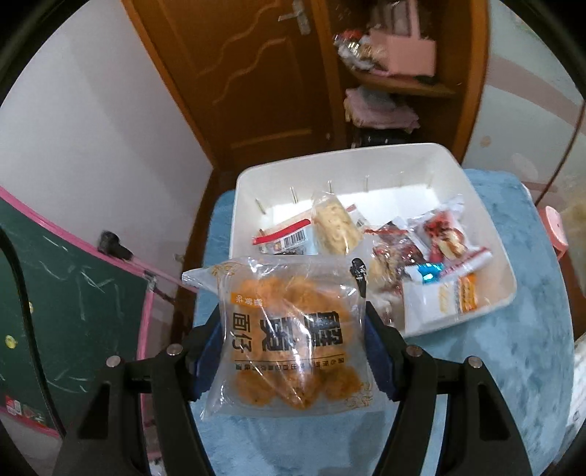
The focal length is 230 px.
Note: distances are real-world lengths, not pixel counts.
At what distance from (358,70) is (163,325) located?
1319 mm

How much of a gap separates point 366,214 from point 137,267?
55.6 cm

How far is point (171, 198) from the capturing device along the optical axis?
1046 millimetres

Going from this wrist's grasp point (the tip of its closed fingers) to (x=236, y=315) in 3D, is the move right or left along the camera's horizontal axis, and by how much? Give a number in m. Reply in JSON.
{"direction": "left", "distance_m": 0.026}

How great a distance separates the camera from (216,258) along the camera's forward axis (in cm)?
35.1

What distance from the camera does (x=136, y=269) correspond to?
49.0cm

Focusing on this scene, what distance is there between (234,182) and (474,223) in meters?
1.43

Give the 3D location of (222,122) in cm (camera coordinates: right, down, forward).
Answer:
(-41.9, -76.7, 117.3)

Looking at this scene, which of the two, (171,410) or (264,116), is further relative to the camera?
(264,116)

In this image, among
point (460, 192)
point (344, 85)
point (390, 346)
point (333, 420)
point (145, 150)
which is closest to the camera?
point (390, 346)

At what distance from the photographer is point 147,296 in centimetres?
50.5

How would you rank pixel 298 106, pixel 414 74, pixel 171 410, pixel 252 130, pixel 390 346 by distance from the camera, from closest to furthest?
pixel 171 410 < pixel 390 346 < pixel 414 74 < pixel 298 106 < pixel 252 130

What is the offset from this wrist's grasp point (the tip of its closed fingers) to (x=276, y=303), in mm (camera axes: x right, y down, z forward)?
(-7, -8, -22)

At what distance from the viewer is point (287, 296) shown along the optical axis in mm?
111

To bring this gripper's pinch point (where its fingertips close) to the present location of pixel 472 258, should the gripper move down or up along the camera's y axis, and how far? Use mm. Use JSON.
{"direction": "up", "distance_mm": 23}

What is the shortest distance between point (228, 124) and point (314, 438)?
57.26 inches

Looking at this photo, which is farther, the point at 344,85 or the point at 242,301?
the point at 344,85

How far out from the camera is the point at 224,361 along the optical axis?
9.0cm

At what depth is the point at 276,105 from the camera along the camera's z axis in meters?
1.08

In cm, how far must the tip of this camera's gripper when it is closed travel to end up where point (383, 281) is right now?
16.0

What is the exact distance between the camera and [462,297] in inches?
8.00

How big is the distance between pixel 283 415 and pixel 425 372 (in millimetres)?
64

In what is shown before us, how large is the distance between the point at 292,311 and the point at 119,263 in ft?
1.82

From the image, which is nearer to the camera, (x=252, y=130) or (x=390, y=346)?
(x=390, y=346)

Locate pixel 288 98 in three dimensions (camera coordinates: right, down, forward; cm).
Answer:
(-1.2, -82.5, 104.5)

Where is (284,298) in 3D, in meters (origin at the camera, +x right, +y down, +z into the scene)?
(-0.003, 0.025, 0.110)

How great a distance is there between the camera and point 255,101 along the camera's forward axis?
1.06 m
